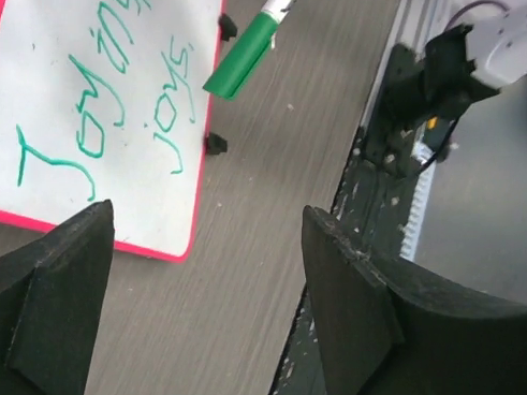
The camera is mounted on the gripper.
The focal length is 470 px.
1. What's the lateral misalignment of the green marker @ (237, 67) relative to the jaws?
About 1.3 cm right, I think.
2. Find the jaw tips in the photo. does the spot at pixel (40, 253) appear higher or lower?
The spot at pixel (40, 253) is lower in the photo.
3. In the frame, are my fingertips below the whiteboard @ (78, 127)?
Yes.
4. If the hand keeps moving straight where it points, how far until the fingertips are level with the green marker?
6.8 cm along the approach axis.
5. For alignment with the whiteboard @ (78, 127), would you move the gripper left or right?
Left, as far as I can tell.
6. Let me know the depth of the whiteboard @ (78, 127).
Around 29.5 cm.
